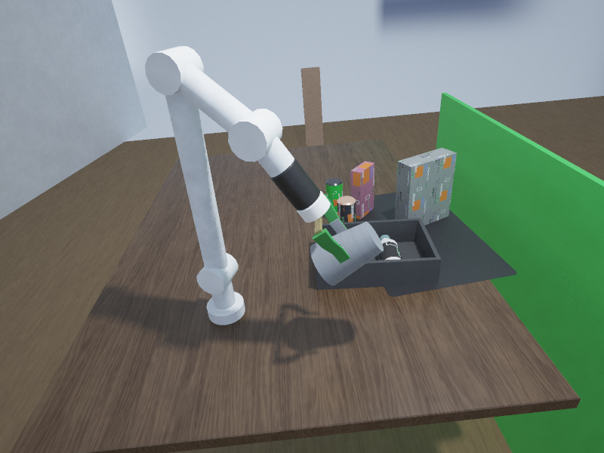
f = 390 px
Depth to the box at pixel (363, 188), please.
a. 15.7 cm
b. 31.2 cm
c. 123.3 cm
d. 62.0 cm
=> c
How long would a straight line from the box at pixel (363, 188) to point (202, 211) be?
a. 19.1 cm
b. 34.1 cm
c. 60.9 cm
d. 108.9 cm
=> c
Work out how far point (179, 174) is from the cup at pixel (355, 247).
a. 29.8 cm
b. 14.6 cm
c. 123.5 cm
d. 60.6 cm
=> c
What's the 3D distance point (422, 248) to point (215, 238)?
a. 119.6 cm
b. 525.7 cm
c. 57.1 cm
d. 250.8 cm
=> c
